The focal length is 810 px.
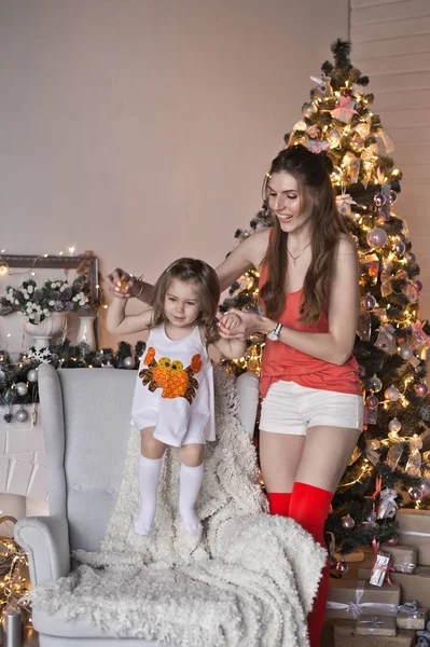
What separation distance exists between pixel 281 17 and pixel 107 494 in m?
3.08

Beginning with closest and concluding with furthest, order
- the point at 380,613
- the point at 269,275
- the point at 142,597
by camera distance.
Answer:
the point at 142,597
the point at 269,275
the point at 380,613

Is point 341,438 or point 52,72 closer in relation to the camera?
point 341,438

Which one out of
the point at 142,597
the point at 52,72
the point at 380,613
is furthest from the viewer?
the point at 52,72

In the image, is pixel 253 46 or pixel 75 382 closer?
pixel 75 382

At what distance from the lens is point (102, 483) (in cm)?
257

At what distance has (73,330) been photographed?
12.8ft

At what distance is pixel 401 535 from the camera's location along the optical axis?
3.25 m

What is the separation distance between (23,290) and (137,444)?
4.31 ft

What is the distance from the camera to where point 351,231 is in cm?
312

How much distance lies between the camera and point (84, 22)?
3.99m

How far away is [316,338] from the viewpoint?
2260 mm

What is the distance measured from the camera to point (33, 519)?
2.23 m

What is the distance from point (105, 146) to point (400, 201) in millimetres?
1652

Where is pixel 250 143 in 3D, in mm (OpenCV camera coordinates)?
(198, -997, 4504)

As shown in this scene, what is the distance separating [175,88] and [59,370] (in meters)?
2.17

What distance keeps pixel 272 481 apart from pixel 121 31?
268 centimetres

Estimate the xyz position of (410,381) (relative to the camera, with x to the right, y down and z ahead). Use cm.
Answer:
(78, 23, 325)

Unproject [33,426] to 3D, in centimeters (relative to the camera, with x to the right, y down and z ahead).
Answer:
(-73, 42, 327)

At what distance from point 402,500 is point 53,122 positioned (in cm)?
239

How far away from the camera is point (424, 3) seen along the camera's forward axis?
4.41 meters

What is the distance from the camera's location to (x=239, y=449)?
255 cm

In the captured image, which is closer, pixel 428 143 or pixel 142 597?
pixel 142 597
